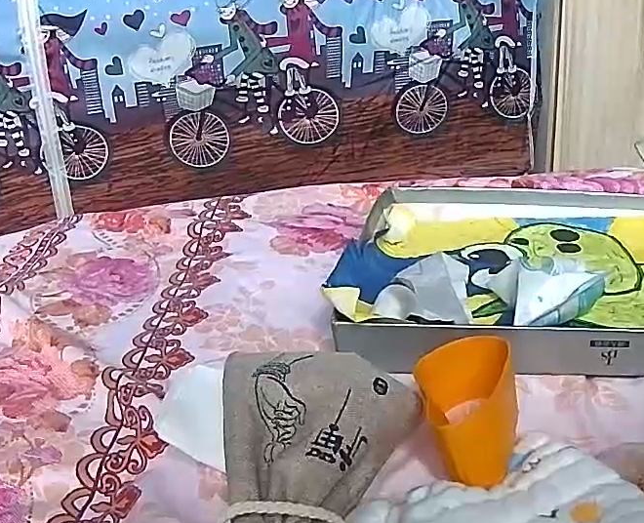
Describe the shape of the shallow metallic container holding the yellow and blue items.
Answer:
It is rectangular with low sides.
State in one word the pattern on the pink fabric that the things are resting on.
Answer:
Floral
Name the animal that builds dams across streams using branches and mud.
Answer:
the beaver
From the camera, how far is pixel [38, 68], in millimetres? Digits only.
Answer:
1059
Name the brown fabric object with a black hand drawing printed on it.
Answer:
a drawstring pouch
